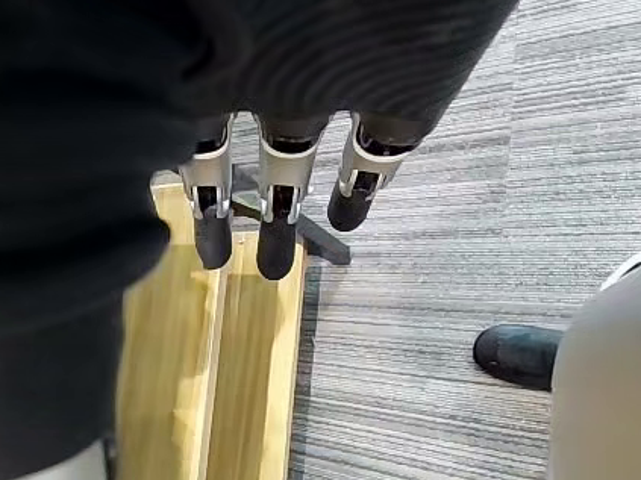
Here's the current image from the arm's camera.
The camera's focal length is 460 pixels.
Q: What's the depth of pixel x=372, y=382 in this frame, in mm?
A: Roughly 587 mm
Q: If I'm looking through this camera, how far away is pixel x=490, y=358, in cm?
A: Roughly 53 cm
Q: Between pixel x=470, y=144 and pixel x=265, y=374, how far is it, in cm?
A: Roughly 37 cm
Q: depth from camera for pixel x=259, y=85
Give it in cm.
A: Roughly 7 cm
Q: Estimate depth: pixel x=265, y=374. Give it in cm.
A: Roughly 53 cm
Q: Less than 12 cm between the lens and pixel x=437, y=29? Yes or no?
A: Yes
